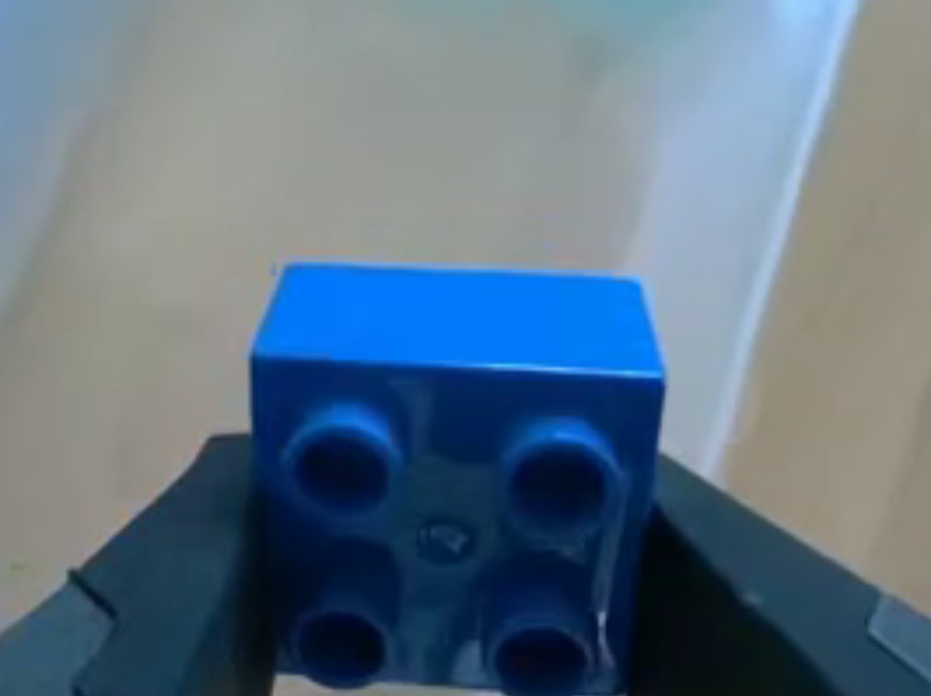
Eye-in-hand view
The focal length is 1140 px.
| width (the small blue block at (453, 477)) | 1.2 inches |
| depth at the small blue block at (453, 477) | 3.5 inches |
